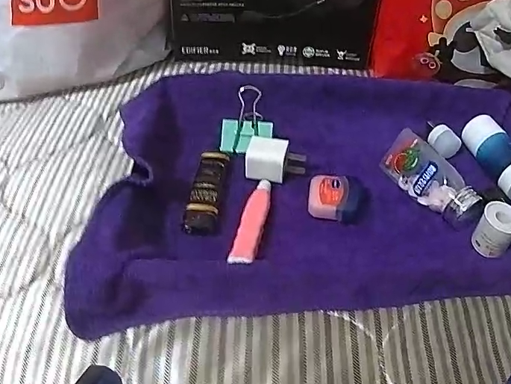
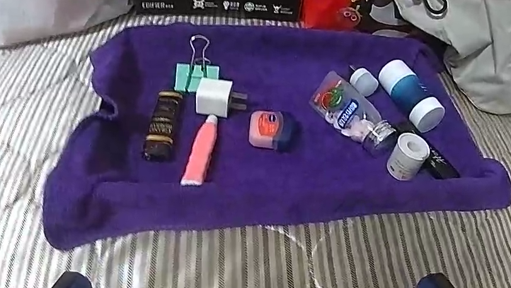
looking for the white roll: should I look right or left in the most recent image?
Right.
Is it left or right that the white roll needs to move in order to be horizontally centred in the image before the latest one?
Left.
